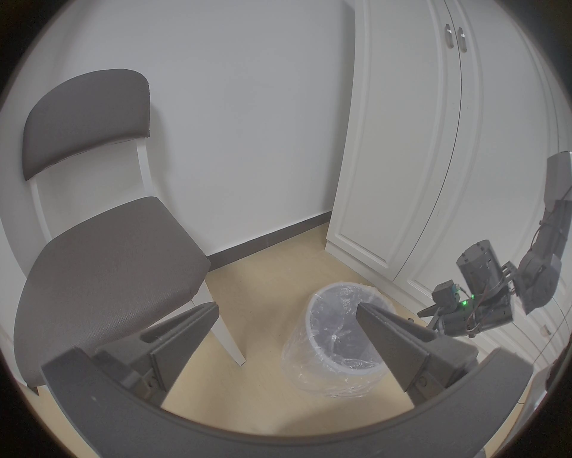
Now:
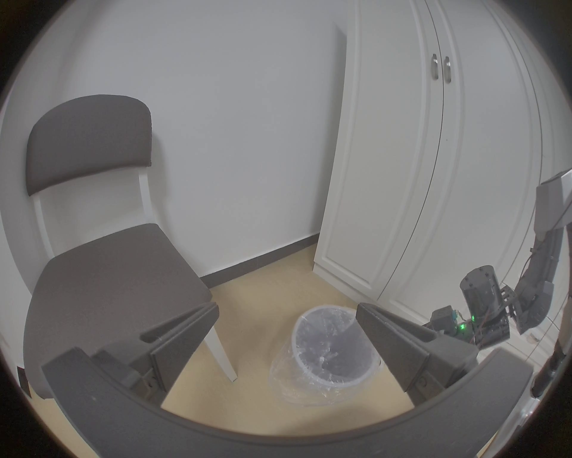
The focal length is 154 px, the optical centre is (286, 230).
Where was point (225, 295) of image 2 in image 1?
[234, 274]
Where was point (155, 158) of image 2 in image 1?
[154, 129]
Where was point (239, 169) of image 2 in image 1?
[245, 140]
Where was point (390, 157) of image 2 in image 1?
[409, 123]
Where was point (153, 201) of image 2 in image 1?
[154, 176]
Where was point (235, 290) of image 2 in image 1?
[244, 269]
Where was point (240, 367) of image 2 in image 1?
[249, 350]
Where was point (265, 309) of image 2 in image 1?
[276, 288]
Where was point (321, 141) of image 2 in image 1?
[332, 112]
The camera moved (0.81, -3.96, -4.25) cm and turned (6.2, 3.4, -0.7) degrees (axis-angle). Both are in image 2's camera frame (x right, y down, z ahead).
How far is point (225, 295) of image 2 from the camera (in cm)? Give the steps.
In image 1: (234, 274)
Lens distortion: too large to triangulate
Depth ~ 68.8 cm
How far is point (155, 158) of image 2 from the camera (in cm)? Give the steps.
In image 1: (154, 129)
Lens distortion: too large to triangulate
Depth ~ 37.0 cm
